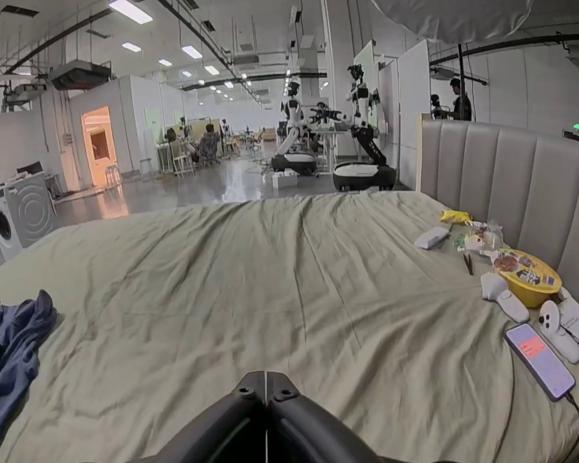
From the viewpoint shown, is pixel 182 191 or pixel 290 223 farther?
pixel 182 191

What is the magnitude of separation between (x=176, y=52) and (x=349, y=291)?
8.54 meters

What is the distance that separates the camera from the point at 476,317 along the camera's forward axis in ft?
1.27

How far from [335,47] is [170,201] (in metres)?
4.86

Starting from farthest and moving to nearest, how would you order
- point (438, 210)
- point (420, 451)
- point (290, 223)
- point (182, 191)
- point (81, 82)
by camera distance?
point (81, 82)
point (182, 191)
point (438, 210)
point (290, 223)
point (420, 451)

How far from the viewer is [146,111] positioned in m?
6.28

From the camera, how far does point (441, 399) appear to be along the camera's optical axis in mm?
255

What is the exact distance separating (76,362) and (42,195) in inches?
110.34

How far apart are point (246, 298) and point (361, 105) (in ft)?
8.80

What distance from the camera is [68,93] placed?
520.2 cm

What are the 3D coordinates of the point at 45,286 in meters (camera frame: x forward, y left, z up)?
(0.516, 0.693, -0.136)

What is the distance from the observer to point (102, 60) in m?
5.13

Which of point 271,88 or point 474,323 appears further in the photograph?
point 271,88

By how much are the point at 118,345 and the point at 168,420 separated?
0.18 metres

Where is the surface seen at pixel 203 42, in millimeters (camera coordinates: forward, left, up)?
(6105, 2307, 5551)

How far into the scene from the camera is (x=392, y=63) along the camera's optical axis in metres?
3.07

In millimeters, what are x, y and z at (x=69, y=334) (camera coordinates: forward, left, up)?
(356, 423, -187)

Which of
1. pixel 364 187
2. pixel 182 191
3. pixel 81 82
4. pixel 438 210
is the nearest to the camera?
pixel 438 210

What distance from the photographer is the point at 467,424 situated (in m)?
0.21

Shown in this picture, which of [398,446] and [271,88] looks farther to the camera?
[271,88]

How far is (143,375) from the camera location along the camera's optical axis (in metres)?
0.30

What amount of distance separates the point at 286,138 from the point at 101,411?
13.708ft

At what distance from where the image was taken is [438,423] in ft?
0.73
